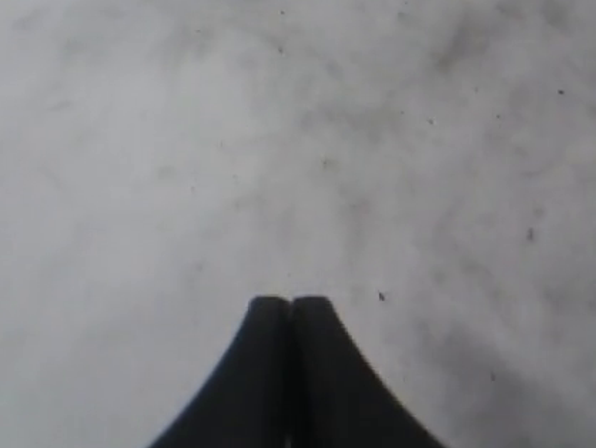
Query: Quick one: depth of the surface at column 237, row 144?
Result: Around 24cm.
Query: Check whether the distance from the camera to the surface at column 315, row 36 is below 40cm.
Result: Yes.
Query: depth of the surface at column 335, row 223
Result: Around 23cm.
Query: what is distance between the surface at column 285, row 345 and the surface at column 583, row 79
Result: Around 16cm.
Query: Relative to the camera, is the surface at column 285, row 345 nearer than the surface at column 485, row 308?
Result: Yes.
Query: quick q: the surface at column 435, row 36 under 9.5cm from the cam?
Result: No.
